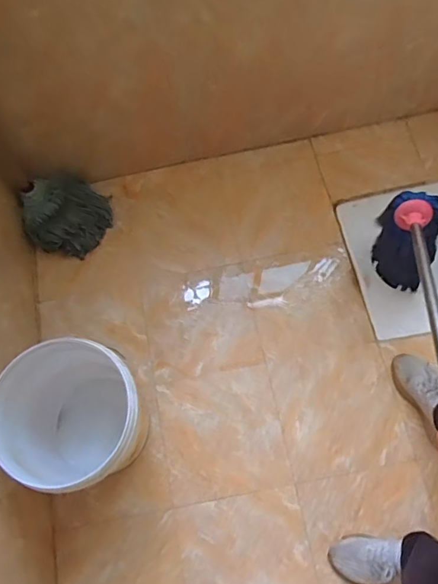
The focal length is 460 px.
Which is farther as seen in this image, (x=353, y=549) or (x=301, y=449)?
(x=301, y=449)

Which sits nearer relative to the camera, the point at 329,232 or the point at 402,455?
the point at 402,455

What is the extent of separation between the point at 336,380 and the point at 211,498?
421 mm

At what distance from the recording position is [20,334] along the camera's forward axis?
107.6 centimetres

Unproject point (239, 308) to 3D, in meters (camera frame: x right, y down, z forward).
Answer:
(0.054, 0.043, 1.280)

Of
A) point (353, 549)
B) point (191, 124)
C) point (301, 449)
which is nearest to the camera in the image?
point (353, 549)

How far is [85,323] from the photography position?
126.1 cm

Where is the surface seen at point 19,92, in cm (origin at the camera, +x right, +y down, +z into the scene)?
(-45.6, -45.6, 103.7)

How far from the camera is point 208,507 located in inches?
42.95

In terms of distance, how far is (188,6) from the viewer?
0.985 m

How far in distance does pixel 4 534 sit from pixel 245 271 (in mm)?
846

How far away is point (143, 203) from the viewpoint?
1.382 m

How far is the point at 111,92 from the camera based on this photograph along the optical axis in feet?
3.563

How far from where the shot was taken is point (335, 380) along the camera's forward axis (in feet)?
3.911

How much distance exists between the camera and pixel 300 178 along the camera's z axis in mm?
1389

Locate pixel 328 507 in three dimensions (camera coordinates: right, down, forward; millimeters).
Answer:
(252, 500, 1093)

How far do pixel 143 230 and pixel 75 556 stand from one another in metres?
0.845

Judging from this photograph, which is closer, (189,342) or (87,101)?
(87,101)

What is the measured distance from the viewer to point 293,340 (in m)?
1.239

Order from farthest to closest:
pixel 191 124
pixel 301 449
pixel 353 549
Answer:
pixel 191 124
pixel 301 449
pixel 353 549

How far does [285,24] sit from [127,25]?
0.392m

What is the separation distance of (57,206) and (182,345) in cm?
50.2

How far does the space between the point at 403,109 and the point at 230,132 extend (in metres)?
0.516
